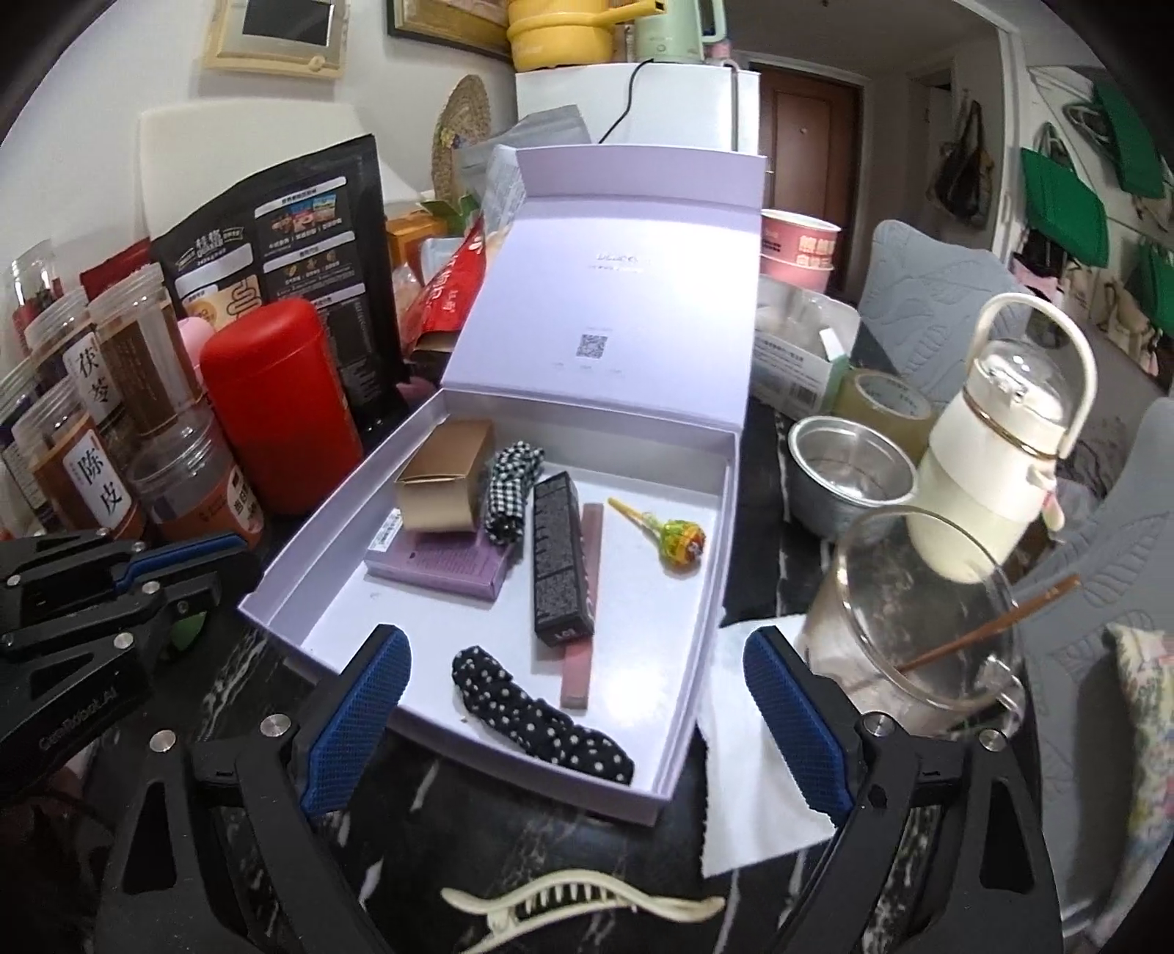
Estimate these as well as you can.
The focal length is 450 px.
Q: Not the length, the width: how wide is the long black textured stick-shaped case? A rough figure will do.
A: 3 centimetres
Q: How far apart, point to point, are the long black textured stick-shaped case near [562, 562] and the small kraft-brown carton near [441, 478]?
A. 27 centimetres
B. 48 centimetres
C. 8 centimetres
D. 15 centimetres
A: C. 8 centimetres
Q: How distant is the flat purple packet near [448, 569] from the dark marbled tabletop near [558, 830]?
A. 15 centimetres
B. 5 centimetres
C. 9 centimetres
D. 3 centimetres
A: A. 15 centimetres
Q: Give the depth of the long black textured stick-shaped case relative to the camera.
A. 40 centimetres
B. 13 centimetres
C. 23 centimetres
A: C. 23 centimetres
